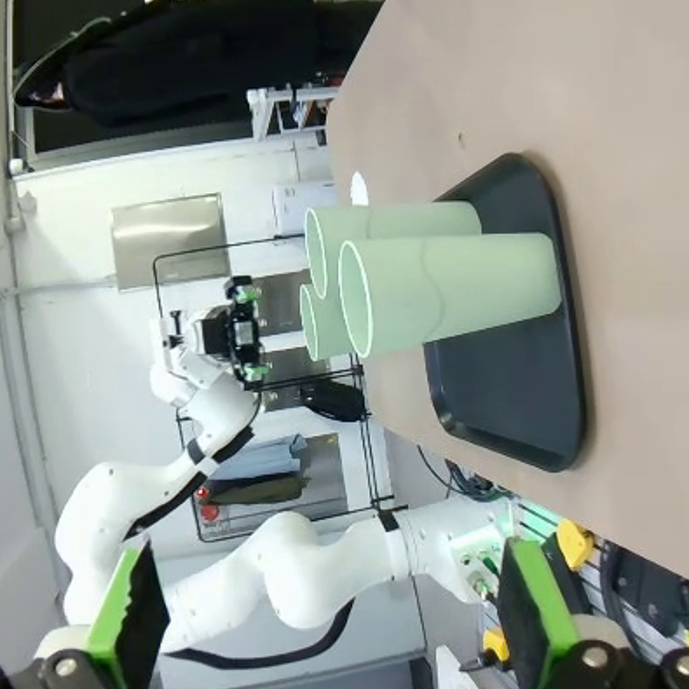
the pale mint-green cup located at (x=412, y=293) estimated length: 16.6 centimetres
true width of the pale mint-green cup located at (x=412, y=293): 7.0 centimetres
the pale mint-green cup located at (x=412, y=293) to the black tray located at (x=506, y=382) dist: 20.7 centimetres
